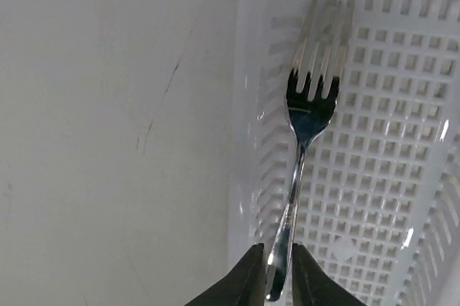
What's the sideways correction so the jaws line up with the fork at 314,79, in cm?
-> Right by 1.6 centimeters.
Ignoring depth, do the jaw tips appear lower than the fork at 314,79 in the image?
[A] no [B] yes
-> B
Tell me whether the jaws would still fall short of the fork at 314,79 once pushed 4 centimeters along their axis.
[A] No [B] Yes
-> B
